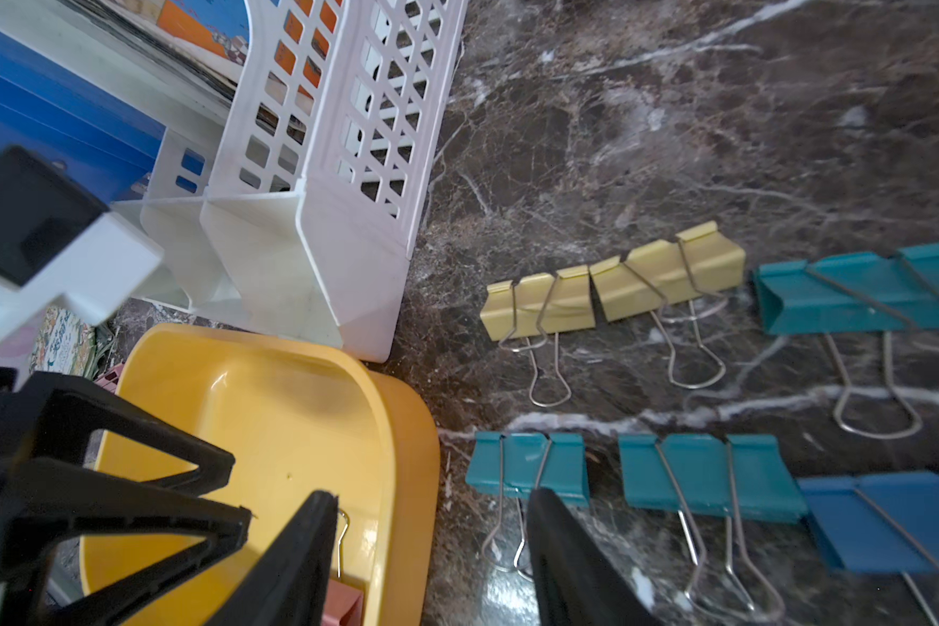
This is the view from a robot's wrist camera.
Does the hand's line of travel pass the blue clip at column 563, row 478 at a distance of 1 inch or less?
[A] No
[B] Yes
A
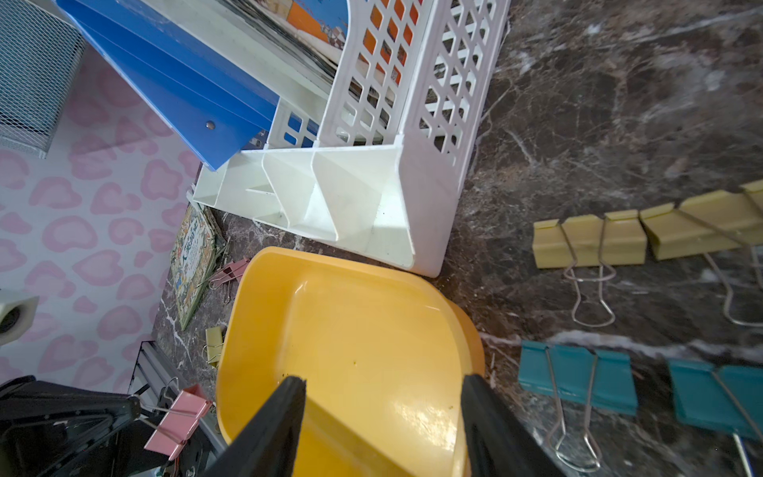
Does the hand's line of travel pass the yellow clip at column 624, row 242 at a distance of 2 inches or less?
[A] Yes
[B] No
B
